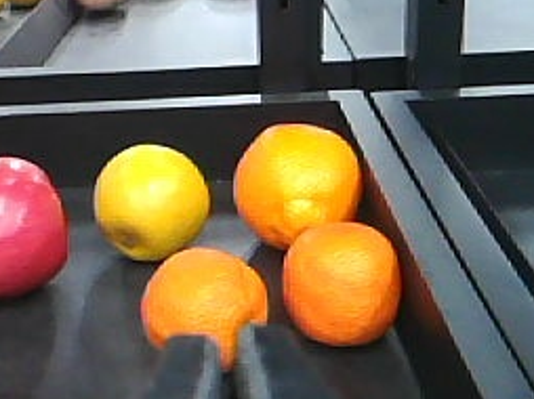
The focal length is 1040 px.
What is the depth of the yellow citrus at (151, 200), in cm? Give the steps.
Real span ≈ 8.2 cm
Endpoints: (99, 227), (202, 175)
Span in the image = √((202 - 99)² + (227 - 175)²) = 115 px
Distance = focal length × real span / span in the image = 1040 × 8.2 / 115 = 74.2 cm
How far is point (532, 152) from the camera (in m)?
0.887
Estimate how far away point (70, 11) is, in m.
1.408
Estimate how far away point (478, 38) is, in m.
1.236
